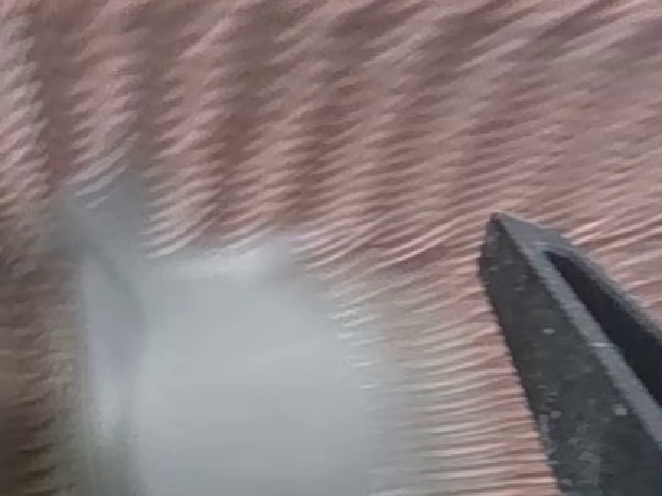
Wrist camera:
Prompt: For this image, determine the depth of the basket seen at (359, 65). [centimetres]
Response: 20.3 cm

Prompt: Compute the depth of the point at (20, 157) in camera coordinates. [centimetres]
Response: 20.2 cm

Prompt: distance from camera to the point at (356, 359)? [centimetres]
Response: 25.9 cm

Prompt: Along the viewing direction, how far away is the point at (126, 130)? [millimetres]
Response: 206 mm

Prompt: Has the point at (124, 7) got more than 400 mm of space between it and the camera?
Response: no

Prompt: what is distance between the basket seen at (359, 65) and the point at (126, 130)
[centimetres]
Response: 5.3 cm

